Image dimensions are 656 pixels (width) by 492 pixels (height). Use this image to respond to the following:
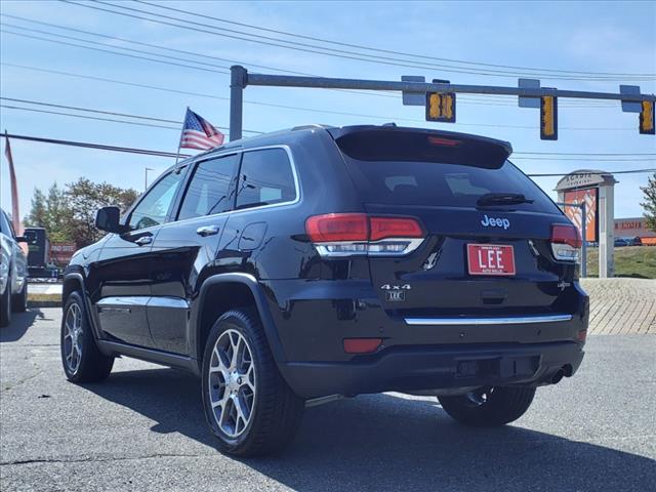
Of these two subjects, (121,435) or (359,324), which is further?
(121,435)

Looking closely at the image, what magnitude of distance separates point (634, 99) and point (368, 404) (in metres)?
17.3

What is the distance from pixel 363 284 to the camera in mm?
3729

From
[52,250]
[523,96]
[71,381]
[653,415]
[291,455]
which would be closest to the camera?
[291,455]

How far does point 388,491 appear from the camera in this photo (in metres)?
3.75

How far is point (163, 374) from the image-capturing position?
7.63 metres

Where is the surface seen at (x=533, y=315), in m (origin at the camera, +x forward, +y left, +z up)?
(4.15, -1.13, -0.38)

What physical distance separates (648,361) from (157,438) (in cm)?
646

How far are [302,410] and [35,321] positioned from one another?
406 inches

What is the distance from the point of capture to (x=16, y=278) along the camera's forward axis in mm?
12867

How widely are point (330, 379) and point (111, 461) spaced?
141 centimetres

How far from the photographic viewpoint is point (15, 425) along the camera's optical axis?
5.05 meters

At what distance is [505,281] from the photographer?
13.4ft

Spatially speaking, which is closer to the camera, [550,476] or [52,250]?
[550,476]

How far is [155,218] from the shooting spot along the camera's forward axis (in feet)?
19.1

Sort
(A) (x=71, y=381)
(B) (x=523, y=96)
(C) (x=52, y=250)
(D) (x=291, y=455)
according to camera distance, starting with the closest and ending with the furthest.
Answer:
(D) (x=291, y=455)
(A) (x=71, y=381)
(B) (x=523, y=96)
(C) (x=52, y=250)

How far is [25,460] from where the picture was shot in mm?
4223

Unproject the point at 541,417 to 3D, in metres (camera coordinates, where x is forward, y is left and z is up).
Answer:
(5.64, -1.60, -1.28)

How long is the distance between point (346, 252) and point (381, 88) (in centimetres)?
1434

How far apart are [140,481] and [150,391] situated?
2793mm

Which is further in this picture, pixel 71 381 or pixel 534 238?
pixel 71 381

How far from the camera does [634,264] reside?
44.2 metres

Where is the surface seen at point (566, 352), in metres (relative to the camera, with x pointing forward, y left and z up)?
(4.25, -1.34, -0.60)
